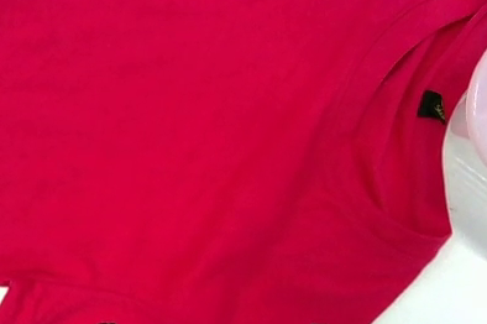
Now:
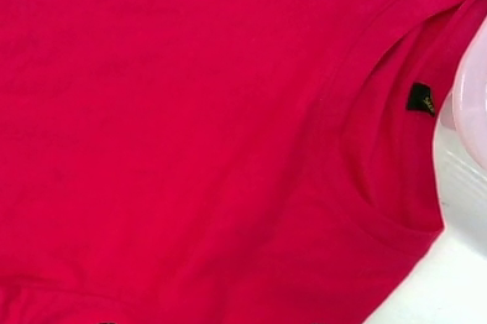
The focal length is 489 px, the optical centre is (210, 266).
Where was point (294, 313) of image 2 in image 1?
[303, 313]
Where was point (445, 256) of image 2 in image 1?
[452, 261]
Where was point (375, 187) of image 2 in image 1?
[385, 191]
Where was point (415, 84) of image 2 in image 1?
[427, 92]
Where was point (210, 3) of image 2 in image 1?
[228, 7]
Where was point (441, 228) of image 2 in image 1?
[449, 233]
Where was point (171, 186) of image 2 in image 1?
[185, 185]
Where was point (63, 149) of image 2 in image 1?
[80, 146]
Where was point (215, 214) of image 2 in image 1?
[228, 214]
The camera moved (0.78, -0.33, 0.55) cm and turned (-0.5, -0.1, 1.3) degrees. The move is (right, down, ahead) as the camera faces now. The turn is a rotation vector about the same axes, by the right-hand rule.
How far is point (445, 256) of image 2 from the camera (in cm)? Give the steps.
Same point in image 1: (452, 261)
Lens distortion: small
Without the rotation = (452, 261) rotated by (0.5, 0.1, -1.3) degrees = (453, 251)
Disparity in x = 453 − 445 = 8 px, too small to triangulate
Estimated depth ≈ 31.9 cm
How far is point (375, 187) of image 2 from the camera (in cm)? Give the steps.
Same point in image 1: (385, 191)
Lens distortion: small
Without the rotation = (385, 191) rotated by (0.5, 0.1, -1.3) degrees = (384, 183)
Disparity in x = 384 − 375 = 9 px, too small to triangulate
Estimated depth ≈ 30.6 cm
